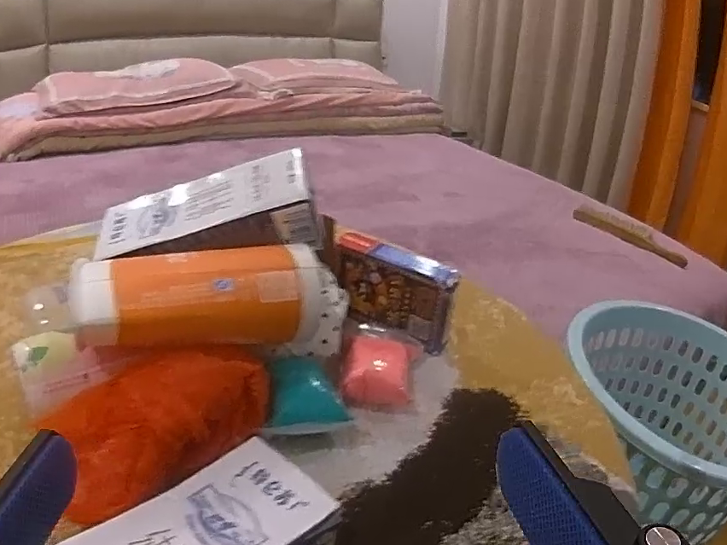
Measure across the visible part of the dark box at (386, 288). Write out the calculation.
Real size ~ 8.2 cm
Opposite edges: (337, 269), (449, 313)
Apparent size = sqrt((449 - 337)**2 + (313 - 269)**2) = 120 px
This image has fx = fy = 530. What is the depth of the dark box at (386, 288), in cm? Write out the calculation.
Distance from the camera = focal length * real size / apparent size = 530 * 8.2 / 120 = 36.2 cm
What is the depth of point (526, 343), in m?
0.363
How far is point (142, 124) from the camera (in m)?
1.592
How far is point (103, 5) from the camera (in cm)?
187.3
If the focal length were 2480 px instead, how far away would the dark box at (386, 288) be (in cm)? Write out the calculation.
Distance from the camera = focal length * real size / apparent size = 2480 * 8.2 / 120 = 169.5 cm
